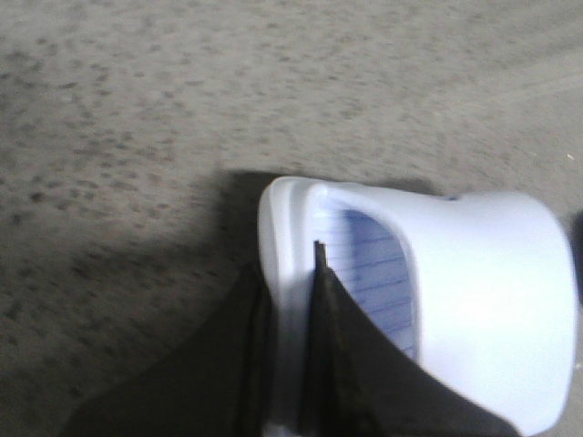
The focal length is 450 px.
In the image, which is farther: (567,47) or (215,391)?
(567,47)

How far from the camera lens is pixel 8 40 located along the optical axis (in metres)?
0.110

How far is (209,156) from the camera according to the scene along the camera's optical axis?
14.4cm

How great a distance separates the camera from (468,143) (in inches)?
9.96

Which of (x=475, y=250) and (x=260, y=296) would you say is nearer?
(x=260, y=296)

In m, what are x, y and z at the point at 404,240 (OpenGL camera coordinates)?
(0.038, -0.014, -0.151)

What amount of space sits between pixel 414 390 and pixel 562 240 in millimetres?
150

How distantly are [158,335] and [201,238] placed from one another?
3.1 cm

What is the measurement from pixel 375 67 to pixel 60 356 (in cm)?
16.6

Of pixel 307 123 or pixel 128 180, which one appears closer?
pixel 128 180

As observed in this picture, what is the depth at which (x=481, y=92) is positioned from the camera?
0.269 metres

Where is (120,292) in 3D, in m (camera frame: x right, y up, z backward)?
(-0.046, -0.026, -0.122)

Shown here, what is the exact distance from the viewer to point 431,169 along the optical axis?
22.6 centimetres

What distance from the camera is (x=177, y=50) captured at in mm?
140

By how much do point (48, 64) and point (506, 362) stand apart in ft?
0.556

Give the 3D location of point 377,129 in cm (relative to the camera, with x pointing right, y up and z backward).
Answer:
(3.8, 3.1, -20.1)

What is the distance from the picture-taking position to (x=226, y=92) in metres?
0.150

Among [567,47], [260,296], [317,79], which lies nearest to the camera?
[260,296]

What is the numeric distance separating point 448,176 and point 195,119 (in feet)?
0.485

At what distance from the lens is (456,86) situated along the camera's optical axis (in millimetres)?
251

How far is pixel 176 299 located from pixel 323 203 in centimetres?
5.6

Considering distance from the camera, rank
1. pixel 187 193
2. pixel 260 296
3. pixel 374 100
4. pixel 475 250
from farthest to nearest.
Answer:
1. pixel 374 100
2. pixel 475 250
3. pixel 187 193
4. pixel 260 296

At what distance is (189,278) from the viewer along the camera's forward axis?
0.135 meters
